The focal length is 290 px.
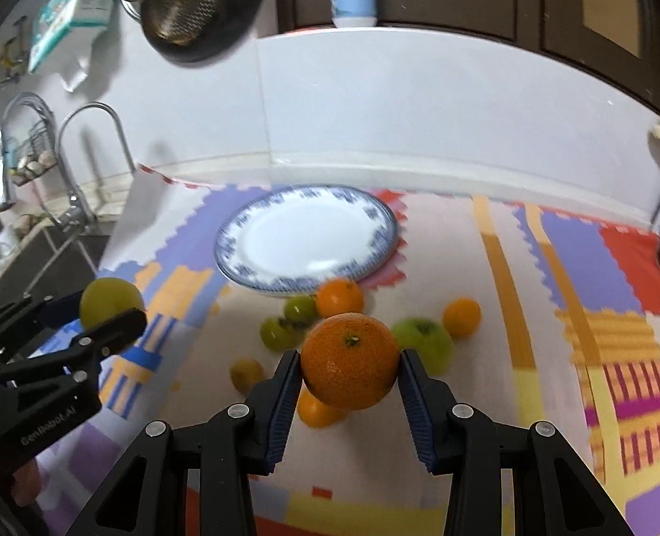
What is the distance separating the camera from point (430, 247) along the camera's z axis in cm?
31.5

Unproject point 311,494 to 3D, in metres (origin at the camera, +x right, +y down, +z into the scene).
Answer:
(-0.015, 0.143, 0.142)

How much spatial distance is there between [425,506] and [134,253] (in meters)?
0.457

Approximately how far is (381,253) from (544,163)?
11.78 inches

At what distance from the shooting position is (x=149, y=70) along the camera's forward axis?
34.0 cm

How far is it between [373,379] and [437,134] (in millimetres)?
357

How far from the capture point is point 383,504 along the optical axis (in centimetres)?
13.3

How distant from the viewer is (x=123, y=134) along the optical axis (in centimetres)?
33.9

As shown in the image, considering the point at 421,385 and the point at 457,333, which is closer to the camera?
the point at 421,385

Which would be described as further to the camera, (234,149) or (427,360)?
(234,149)

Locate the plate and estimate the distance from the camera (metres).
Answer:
[233, 247], 0.329 metres

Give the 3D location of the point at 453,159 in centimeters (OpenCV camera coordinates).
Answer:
(17.3, -15.6, 36.4)

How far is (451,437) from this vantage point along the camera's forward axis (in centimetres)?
6.6

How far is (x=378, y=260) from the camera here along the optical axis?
0.282 metres

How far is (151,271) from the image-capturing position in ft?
1.069

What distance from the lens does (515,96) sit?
0.898 feet

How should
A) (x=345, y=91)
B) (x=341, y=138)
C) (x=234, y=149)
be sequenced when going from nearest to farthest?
(x=345, y=91)
(x=341, y=138)
(x=234, y=149)

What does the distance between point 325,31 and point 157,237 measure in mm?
379
